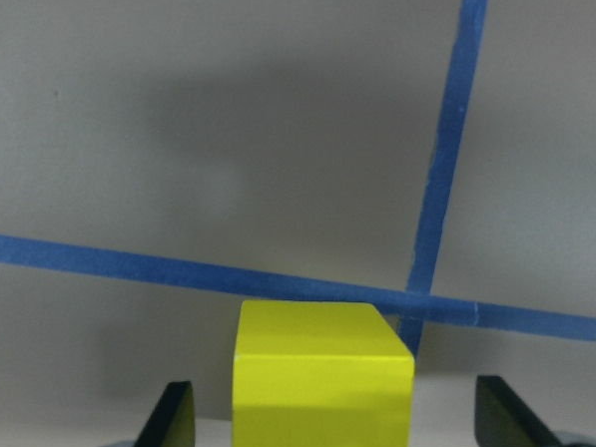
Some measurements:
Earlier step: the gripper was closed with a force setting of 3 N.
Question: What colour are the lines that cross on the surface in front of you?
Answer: The lines are blue.

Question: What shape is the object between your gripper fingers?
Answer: Box-shaped, like a cube

Question: i need the depth for the block seen at (321, 380)
[cm] Answer in a sentence.
Answer: The block seen at (321, 380) has a depth from the camera of 12.2 cm.

Question: The spot at pixel (552, 362) and the spot at pixel (19, 67): which is further from the camera? Answer in a sentence.
Answer: Seen from the camera, of the spot at pixel (552, 362) and the spot at pixel (19, 67) the further one is the spot at pixel (552, 362).

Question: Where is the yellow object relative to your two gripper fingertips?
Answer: Between them

Question: Estimate how far from the lens the spot at pixel (71, 396) is. [cm] Answer in a sentence.
Answer: Measured from the camera, the spot at pixel (71, 396) is 17.2 cm away.

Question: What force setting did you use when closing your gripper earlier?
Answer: The gripper was closed with a force setting of 3 N.

